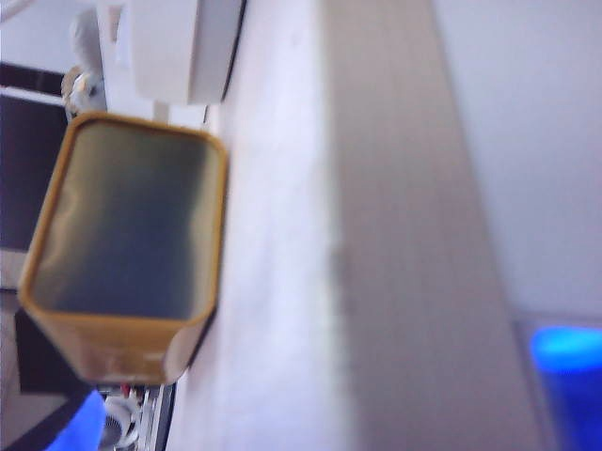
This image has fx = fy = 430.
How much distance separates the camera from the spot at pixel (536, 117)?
7.4 cm
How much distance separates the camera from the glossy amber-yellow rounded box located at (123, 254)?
14.8 cm
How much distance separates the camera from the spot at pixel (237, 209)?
13.7 cm
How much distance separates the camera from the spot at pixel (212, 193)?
17.1 cm
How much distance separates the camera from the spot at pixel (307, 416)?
5.0 cm
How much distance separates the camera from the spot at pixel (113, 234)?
15.0 cm
